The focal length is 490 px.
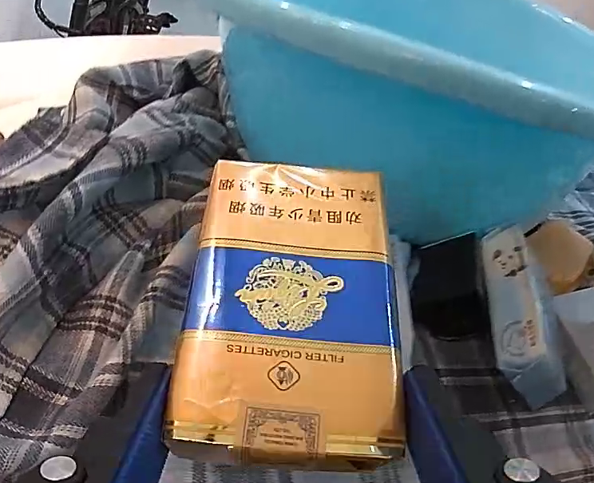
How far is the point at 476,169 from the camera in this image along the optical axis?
0.194 meters

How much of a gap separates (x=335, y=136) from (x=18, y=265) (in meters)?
0.141

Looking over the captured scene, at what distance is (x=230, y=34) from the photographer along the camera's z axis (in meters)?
0.226

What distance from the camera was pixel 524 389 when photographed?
0.183 meters

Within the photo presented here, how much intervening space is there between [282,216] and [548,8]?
0.340m

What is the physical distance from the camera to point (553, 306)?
21.2cm

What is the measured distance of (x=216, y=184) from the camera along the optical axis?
14.1 centimetres

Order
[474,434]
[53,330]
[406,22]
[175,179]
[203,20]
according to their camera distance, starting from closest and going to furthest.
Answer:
1. [474,434]
2. [53,330]
3. [175,179]
4. [406,22]
5. [203,20]

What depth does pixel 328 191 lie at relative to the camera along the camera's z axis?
14.1 cm

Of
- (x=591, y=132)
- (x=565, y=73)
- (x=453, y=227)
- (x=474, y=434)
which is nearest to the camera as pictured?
(x=474, y=434)

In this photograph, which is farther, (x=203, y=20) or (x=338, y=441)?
(x=203, y=20)

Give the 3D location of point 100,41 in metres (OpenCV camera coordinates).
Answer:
(-0.198, -0.203, 0.439)

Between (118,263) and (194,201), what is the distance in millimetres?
55

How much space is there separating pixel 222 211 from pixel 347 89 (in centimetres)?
8.3

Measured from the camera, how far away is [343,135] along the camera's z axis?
20.6cm

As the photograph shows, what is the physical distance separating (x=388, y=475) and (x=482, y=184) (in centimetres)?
12.7

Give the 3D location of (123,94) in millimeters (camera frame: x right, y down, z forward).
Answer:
(-117, -100, 307)

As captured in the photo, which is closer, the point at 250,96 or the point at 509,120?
the point at 509,120

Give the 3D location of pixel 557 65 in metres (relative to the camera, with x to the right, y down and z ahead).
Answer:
(0.200, -0.135, 0.320)

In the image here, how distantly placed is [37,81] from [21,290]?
0.279 meters

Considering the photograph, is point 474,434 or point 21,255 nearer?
point 474,434

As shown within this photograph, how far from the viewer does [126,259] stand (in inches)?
8.31

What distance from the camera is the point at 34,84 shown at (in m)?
0.358
